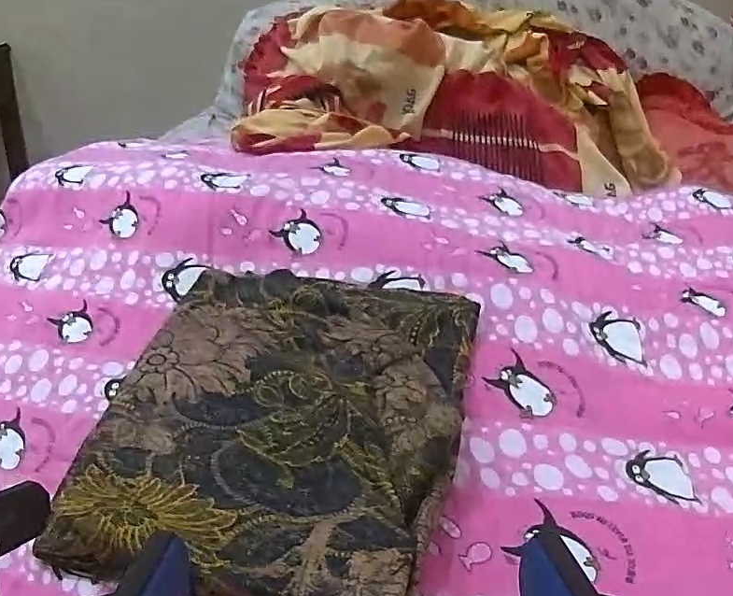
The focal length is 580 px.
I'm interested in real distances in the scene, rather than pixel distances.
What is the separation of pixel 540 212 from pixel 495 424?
0.31 m

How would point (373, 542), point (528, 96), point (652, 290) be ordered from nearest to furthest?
point (373, 542) < point (652, 290) < point (528, 96)

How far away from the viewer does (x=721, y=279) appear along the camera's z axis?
0.49 meters

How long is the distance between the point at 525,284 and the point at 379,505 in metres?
0.26

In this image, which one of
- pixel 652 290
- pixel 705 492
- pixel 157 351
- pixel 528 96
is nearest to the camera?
pixel 705 492

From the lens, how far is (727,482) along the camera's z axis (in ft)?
1.07

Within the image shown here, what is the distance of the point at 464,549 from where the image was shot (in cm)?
29.1

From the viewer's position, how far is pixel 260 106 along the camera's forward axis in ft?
2.84

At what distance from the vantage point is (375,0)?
1.05m

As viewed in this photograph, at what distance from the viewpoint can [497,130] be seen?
2.978 ft

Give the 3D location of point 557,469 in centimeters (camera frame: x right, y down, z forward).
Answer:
(12.2, 10.5, 33.8)

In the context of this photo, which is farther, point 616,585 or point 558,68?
point 558,68

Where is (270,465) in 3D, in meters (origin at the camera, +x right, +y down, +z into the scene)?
(-0.053, 0.091, 0.304)

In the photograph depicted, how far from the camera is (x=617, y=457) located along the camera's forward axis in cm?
34.7

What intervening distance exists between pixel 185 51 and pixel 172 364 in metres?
1.38

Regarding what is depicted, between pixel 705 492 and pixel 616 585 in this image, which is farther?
pixel 705 492

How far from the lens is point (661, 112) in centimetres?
95.3

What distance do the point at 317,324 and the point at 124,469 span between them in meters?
0.18

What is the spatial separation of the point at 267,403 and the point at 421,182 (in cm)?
36.5

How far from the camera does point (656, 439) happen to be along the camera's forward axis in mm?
364

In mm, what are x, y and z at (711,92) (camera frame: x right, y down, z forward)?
(687, -441, 963)

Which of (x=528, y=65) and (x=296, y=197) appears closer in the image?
(x=296, y=197)

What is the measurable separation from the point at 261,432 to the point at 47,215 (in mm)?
415
